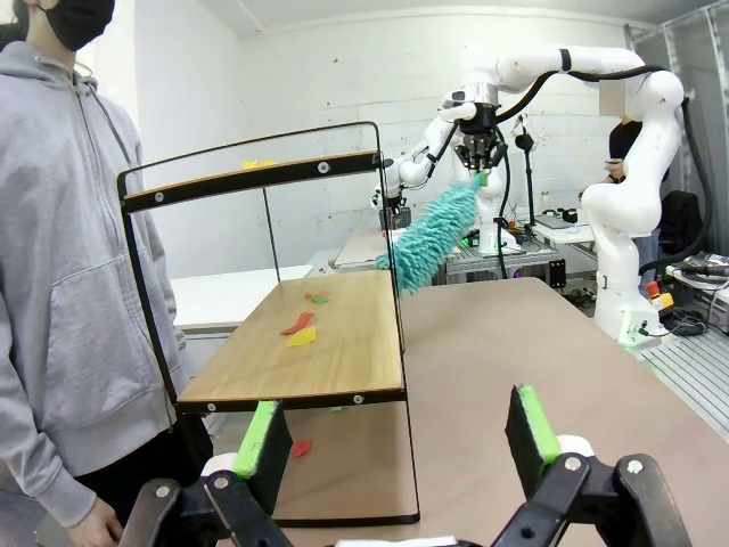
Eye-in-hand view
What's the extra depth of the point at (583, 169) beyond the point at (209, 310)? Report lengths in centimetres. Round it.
223cm

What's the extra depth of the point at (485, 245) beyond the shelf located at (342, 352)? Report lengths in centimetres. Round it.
168cm

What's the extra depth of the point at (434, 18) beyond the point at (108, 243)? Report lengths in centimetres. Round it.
261cm

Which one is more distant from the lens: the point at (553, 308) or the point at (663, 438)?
the point at (553, 308)

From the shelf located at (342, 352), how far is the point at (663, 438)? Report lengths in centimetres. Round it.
41cm

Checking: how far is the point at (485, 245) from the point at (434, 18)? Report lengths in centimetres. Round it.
236cm

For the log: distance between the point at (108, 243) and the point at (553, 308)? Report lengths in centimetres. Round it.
85cm

